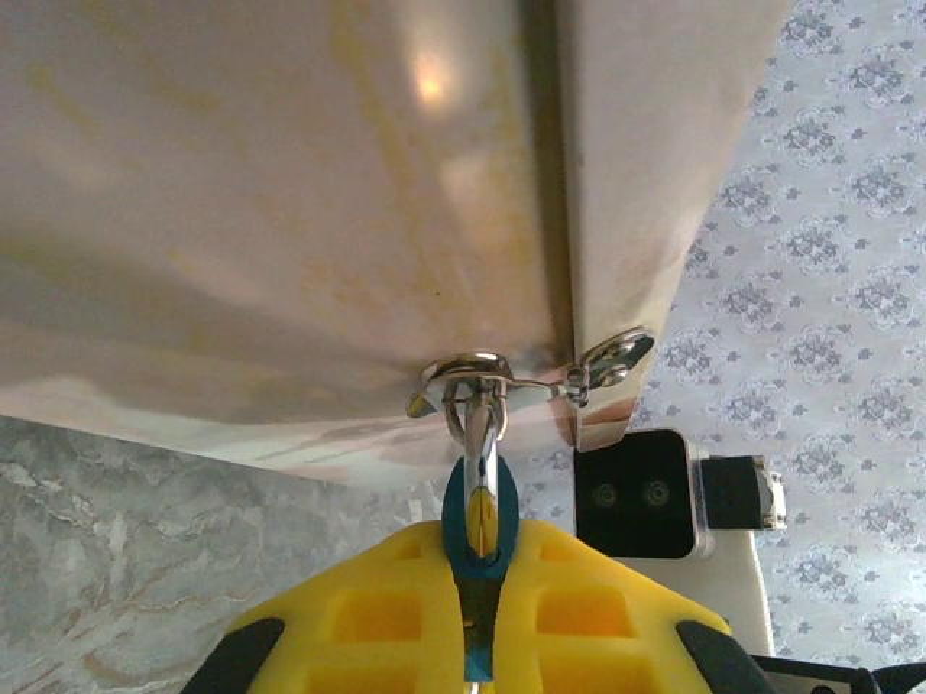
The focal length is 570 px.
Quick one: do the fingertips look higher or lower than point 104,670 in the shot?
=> higher
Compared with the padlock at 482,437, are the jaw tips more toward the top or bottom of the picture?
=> bottom
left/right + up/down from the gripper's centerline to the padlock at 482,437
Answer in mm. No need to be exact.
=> 0 millimetres right, 25 millimetres up
